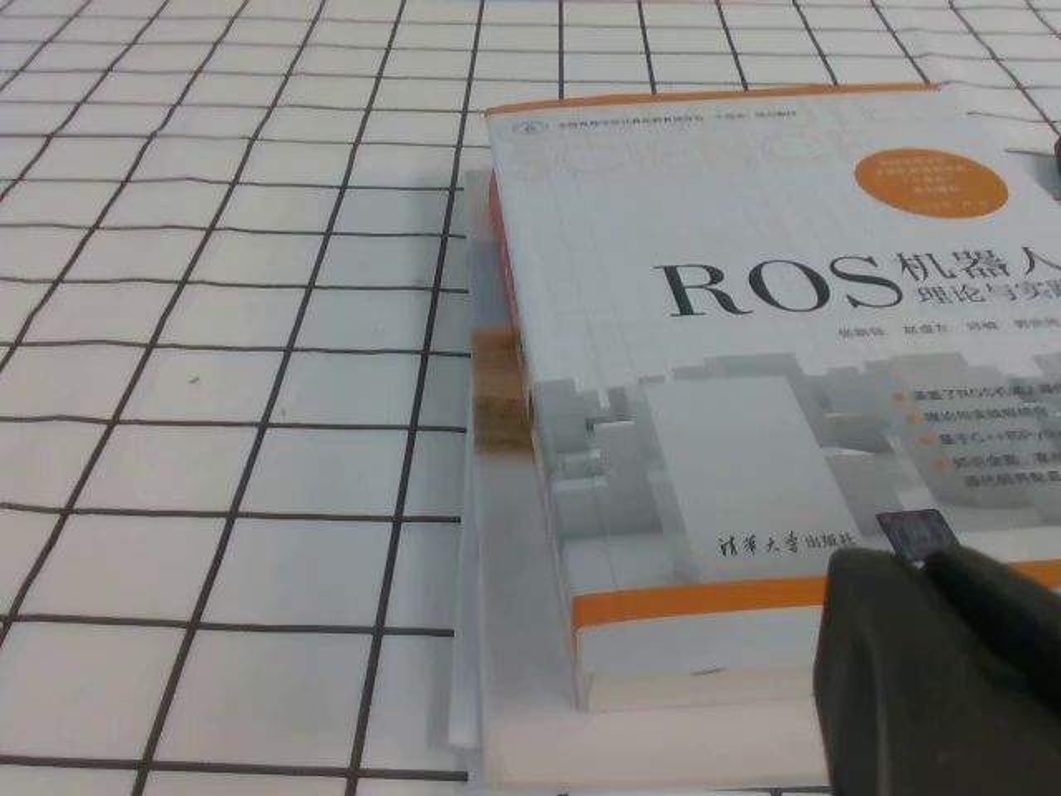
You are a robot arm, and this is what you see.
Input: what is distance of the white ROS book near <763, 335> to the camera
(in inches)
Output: 11.2
